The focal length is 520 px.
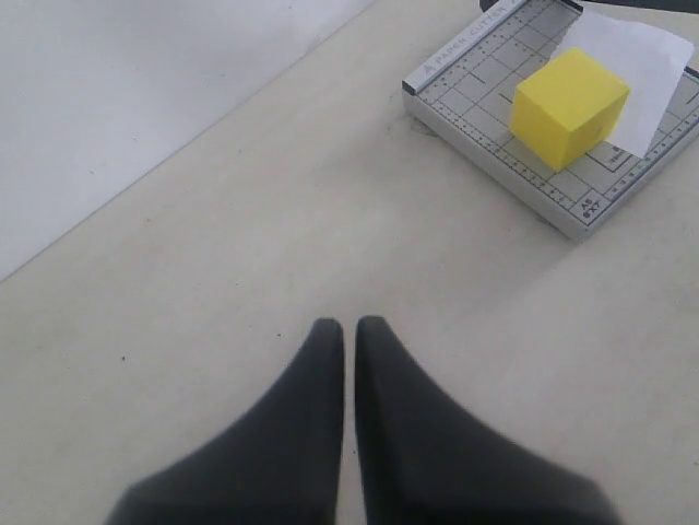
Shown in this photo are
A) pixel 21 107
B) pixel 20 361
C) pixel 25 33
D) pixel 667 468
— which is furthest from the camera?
pixel 20 361

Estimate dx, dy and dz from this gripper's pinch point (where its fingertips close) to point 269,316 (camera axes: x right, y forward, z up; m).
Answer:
(-0.068, 0.369, -0.044)

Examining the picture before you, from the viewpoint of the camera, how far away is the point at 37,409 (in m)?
0.494

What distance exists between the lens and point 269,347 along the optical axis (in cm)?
47.7

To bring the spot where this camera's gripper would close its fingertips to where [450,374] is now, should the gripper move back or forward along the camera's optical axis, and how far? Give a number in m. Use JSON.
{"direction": "forward", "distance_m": 0.317}

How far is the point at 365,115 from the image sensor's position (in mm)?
563

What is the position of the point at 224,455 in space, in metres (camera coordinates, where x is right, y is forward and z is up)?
(-0.014, 0.064, -0.026)

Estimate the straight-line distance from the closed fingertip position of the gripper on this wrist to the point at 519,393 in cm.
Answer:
34.7

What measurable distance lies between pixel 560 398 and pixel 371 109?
0.333 m

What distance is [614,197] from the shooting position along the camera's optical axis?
0.437m

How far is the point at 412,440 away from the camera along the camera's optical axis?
6.8 cm

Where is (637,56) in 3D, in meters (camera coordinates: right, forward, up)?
(0.270, 0.487, 0.166)

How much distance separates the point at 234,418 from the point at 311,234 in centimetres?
18.1

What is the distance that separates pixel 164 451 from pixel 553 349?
339mm

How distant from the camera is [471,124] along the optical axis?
491 millimetres

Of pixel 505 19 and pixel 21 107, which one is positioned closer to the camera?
pixel 21 107

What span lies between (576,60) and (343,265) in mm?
261

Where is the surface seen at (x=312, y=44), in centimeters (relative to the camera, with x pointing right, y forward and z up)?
(-3.4, 61.1, 22.4)

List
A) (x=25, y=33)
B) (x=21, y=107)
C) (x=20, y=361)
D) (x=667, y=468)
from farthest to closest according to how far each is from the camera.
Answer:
(x=20, y=361) > (x=21, y=107) > (x=25, y=33) > (x=667, y=468)

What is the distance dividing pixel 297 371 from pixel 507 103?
0.459 m

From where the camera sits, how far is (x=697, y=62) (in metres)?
0.514

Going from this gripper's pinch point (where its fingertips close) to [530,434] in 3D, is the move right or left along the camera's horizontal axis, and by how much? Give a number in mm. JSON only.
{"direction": "right", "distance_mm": 145}

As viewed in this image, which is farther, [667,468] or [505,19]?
[505,19]

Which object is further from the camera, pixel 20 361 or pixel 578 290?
pixel 20 361

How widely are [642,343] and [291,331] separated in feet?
0.954

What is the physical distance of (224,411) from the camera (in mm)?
461

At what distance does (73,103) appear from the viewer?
18.84 inches
